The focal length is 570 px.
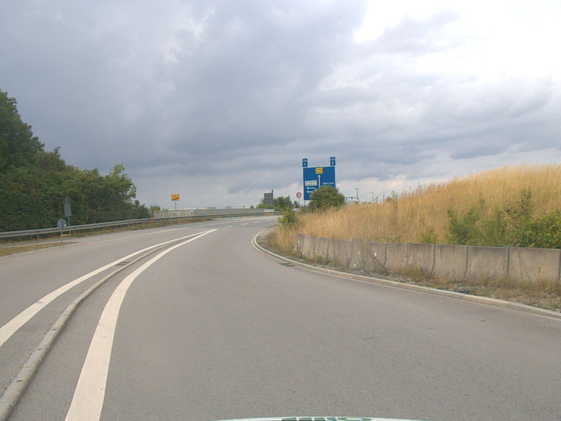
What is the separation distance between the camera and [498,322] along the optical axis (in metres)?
7.63

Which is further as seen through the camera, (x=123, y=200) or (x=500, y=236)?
(x=123, y=200)

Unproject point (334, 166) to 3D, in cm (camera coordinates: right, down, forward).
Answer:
(584, -459, 6125)

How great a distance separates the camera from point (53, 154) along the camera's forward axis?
66.3 m

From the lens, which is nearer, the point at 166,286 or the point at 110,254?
the point at 166,286

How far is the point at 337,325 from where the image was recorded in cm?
766

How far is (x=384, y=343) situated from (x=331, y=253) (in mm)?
11612

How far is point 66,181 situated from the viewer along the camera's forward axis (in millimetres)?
51505

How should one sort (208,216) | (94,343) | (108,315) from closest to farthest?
(94,343)
(108,315)
(208,216)

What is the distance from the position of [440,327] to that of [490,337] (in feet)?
2.57

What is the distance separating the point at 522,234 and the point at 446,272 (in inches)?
68.0

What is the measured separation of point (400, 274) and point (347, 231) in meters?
6.44

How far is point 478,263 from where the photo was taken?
1146cm

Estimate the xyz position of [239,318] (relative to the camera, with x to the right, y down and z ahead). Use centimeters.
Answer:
(-60, 151, 841)

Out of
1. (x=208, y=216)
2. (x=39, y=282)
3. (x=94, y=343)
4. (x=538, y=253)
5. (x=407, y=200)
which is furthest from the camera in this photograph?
(x=208, y=216)

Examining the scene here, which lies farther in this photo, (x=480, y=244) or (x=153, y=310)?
(x=480, y=244)

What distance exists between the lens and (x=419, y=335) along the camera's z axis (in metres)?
6.81

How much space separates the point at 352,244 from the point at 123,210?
1779 inches

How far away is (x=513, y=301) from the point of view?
8931mm

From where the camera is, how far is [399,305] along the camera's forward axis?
9.17 metres

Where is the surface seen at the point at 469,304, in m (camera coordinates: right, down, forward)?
(3.08, 1.46, 9.17)

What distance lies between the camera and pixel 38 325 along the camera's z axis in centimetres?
816

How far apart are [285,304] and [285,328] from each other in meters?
2.10
